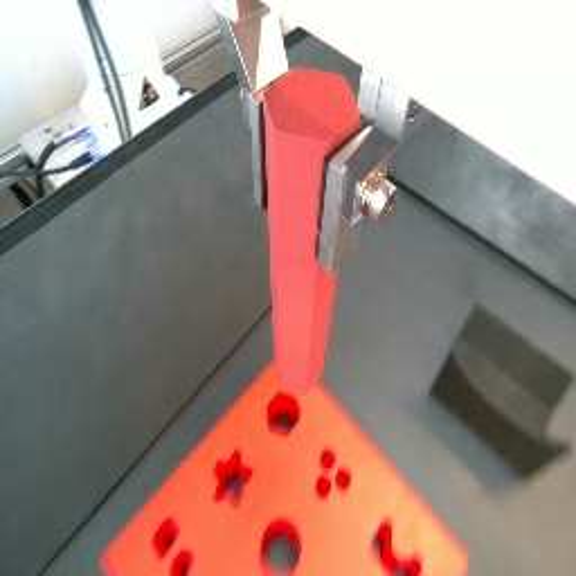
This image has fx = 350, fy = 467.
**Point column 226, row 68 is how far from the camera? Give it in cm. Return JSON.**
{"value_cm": 82}

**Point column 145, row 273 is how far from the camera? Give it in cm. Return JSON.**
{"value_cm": 39}

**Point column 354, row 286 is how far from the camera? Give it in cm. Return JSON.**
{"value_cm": 50}

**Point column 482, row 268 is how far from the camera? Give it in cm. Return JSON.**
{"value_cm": 52}

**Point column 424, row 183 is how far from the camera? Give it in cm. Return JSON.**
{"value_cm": 57}

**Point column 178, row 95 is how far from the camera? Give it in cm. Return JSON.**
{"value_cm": 61}

